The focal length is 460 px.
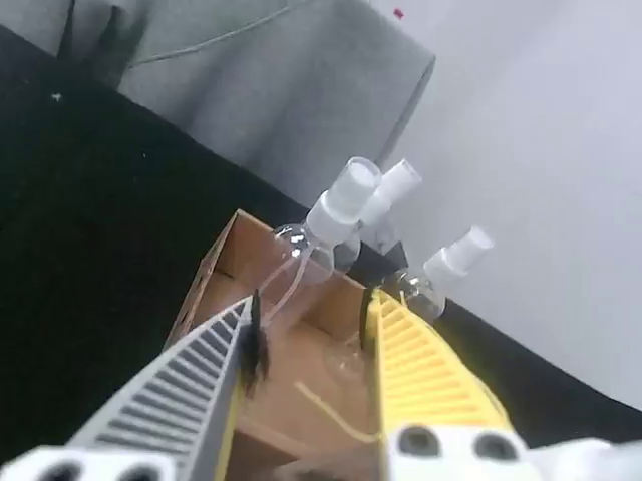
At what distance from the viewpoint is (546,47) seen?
0.928 m

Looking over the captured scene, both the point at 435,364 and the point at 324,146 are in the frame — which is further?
the point at 324,146

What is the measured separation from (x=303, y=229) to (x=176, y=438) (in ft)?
0.518

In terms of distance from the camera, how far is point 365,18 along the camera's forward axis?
60.1 centimetres

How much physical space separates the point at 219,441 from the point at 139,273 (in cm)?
20.0

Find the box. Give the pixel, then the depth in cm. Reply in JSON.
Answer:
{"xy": [300, 376], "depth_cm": 29.9}

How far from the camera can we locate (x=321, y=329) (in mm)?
345

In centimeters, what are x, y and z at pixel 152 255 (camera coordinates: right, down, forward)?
(-10.1, 1.2, 29.5)

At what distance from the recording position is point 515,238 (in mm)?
929

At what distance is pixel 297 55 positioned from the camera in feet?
1.999

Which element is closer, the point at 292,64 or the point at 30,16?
the point at 30,16

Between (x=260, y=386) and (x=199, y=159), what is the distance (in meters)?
0.219

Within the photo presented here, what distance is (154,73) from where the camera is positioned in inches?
22.96

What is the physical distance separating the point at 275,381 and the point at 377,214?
121 millimetres

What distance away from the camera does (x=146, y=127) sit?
393 millimetres

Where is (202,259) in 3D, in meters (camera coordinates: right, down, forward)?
(-0.076, 0.016, 0.320)

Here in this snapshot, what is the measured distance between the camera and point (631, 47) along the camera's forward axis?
80.3cm

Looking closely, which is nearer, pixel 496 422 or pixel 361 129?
pixel 496 422
